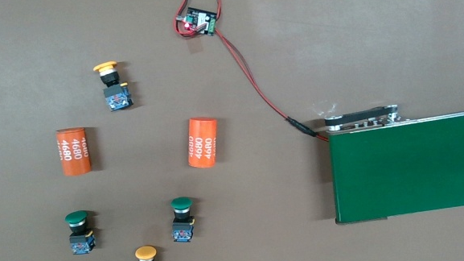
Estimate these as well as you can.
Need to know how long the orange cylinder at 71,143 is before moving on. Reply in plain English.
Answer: My estimate is 0.082 meters.
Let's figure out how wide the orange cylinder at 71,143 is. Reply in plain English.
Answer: About 0.044 meters, judging by the image.
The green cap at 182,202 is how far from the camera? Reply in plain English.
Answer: I'd estimate 0.571 meters.
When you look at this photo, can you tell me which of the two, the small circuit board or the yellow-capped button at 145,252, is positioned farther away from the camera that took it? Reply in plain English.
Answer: The yellow-capped button is further.
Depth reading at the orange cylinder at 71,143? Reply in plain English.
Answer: I'd say 0.532 meters.
